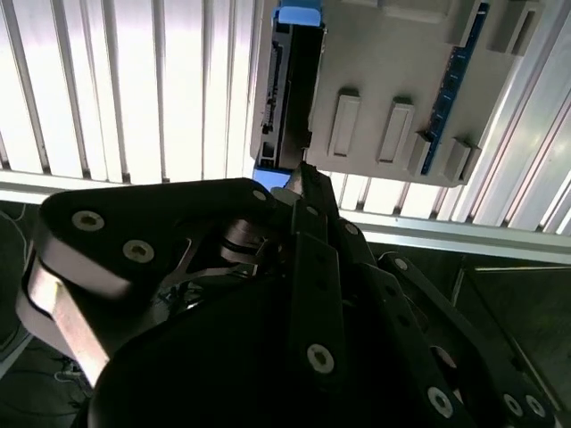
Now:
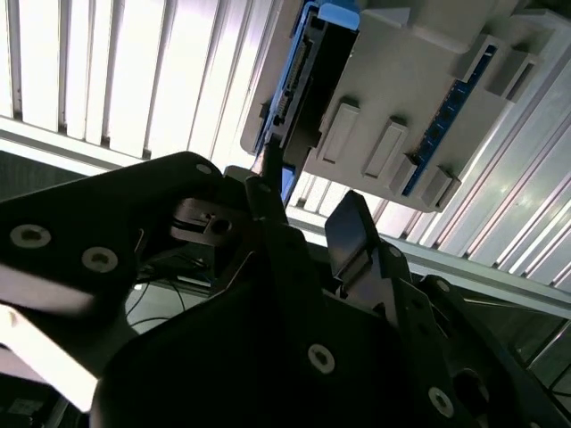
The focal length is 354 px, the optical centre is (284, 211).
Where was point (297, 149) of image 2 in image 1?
[293, 152]
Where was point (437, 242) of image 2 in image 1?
[471, 214]
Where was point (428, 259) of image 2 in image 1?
[464, 234]
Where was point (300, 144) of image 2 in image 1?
[293, 148]
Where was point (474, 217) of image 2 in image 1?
[504, 182]
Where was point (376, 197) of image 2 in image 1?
[397, 181]
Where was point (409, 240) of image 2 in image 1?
[439, 218]
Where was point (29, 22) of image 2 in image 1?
[41, 84]
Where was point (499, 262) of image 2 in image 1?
[543, 224]
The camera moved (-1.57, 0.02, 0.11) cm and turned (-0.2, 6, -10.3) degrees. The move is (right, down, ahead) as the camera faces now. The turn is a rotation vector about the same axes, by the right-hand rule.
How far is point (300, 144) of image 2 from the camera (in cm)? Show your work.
Match in image 1: (293, 148)
Lens distortion: small
Without the rotation = (293, 148) rotated by (0.2, -6, 10.3) degrees = (267, 146)
Disparity in x = 267 - 300 = -33 px
Pixels from centre = 267 - 284 = -17 px
Depth = (focal length * move right - pixels from centre * move ahead) / disparity = (354 * (-1.57) - (-17) * 0.11) / (-33) = (-555.78 - (-1.87)) / (-33) = -553.91 / (-33) = 16.8 cm
